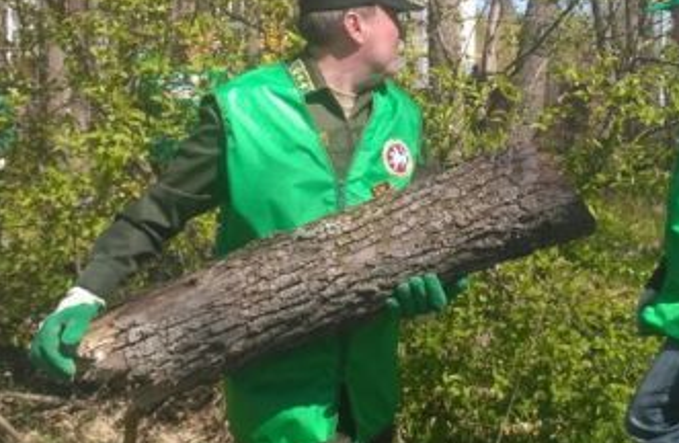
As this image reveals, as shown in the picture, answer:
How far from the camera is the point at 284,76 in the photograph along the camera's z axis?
3062mm

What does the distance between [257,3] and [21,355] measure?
2240mm

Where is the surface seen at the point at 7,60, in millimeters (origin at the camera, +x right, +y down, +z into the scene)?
(-1314, -640, 5001)

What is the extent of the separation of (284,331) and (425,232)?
411mm

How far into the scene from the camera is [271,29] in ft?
15.1

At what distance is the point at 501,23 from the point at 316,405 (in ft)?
8.04

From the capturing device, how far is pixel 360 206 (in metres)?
3.02

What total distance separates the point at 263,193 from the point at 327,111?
0.84ft

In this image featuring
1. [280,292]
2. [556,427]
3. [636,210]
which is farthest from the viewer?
[636,210]

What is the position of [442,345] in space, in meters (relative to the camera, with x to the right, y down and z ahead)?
(0.36, 0.43, 4.35)

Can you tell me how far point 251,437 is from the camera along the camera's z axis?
9.88 ft

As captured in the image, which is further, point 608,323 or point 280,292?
point 608,323

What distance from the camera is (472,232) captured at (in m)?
3.06

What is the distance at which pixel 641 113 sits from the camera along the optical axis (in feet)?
14.1

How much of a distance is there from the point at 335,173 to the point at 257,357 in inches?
19.3

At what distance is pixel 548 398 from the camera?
168 inches

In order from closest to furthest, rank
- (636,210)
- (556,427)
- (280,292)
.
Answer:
1. (280,292)
2. (556,427)
3. (636,210)

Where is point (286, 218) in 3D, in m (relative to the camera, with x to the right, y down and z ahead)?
(-0.13, -0.01, 3.06)

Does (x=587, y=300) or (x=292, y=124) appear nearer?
(x=292, y=124)

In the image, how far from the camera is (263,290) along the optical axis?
9.67ft

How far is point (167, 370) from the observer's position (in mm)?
2981

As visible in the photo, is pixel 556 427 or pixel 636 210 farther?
pixel 636 210

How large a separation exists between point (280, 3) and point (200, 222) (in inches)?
33.7
